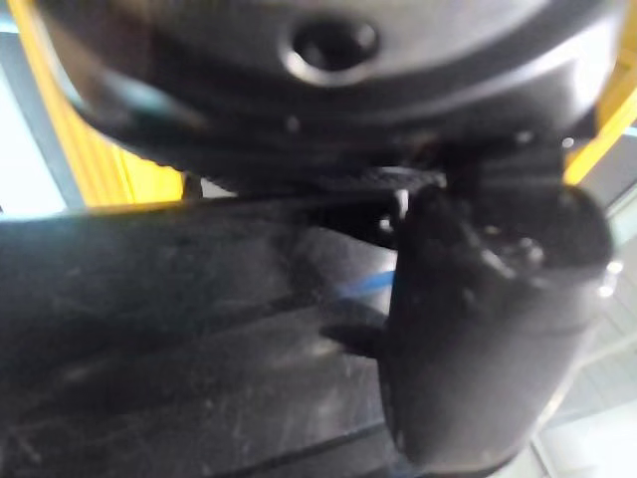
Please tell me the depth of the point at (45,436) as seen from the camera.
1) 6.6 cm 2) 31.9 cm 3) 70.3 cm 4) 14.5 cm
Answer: 1
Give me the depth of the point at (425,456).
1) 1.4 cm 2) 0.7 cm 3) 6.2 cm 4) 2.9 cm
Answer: 3
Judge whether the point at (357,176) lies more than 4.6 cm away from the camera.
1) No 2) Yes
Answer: 2
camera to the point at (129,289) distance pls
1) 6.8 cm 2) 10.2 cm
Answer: 1
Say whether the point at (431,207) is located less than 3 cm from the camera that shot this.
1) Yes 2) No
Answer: 2
